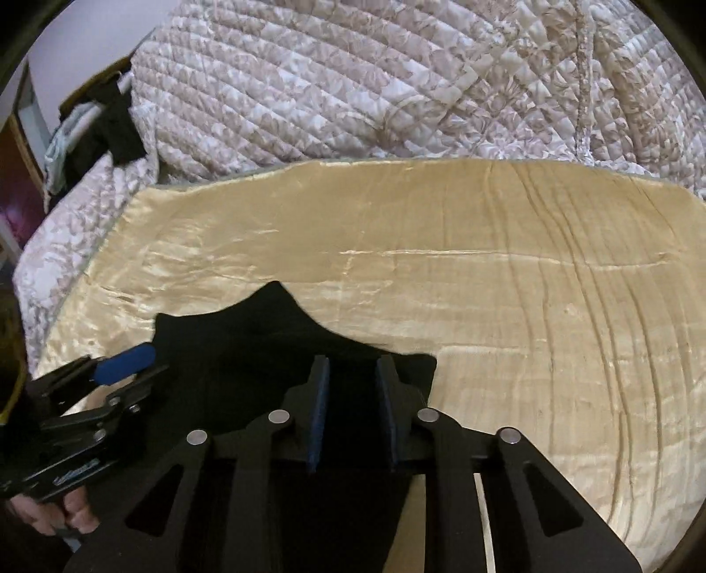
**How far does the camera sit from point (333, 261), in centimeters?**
18.7 centimeters from the camera.

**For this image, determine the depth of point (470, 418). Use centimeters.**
I'd estimate 10.2 centimeters.

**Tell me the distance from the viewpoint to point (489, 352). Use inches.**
About 4.7 inches from the camera.

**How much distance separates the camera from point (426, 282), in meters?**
0.156 meters from the camera.

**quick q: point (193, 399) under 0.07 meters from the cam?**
No.

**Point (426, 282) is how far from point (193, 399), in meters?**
Estimated: 0.152 meters.

